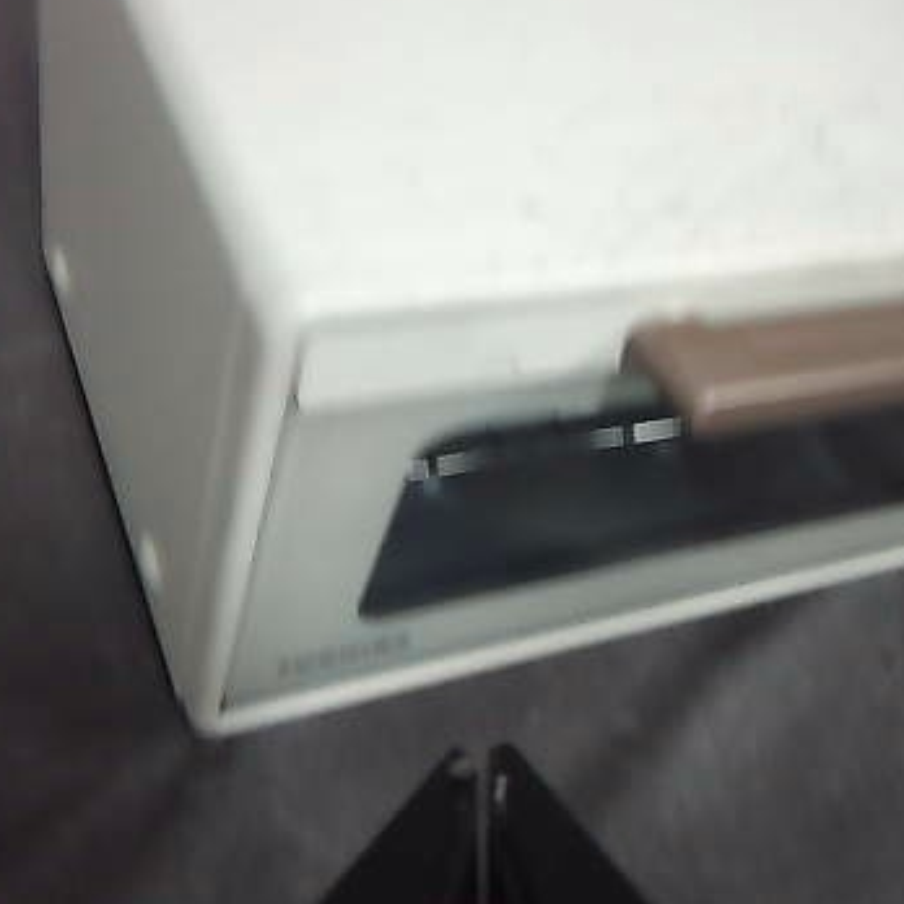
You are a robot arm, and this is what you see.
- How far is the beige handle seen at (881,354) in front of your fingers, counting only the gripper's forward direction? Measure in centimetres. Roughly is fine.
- ~15 cm
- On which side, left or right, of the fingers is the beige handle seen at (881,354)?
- right
